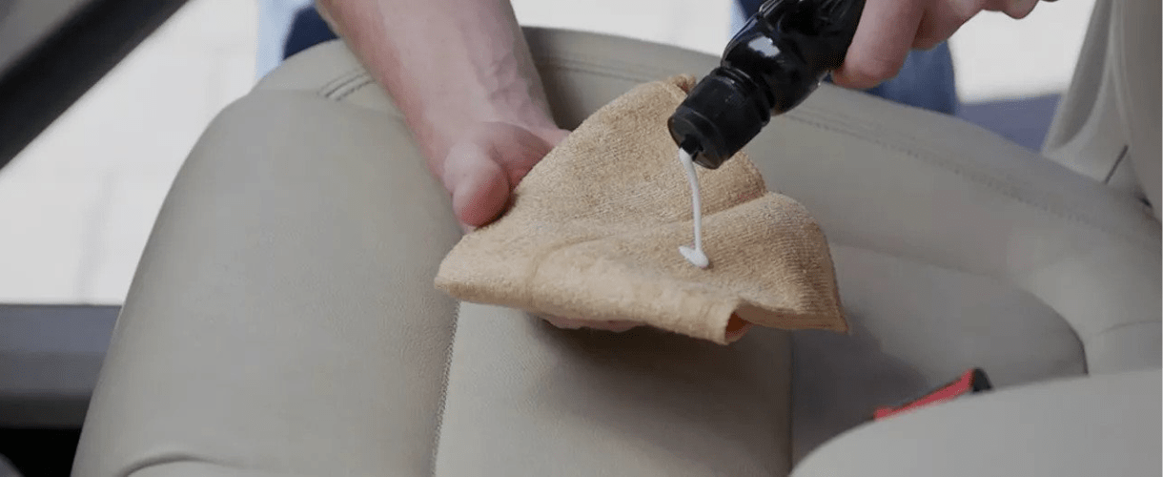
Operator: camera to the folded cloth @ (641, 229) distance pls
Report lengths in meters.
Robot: 1.033
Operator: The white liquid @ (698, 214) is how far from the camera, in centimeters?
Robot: 100.8
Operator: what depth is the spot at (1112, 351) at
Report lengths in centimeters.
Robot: 117.5
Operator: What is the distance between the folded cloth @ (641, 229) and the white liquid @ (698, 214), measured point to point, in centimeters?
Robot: 3.9
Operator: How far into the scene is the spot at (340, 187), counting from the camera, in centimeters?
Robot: 115.3
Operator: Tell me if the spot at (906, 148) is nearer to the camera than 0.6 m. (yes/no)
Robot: No.
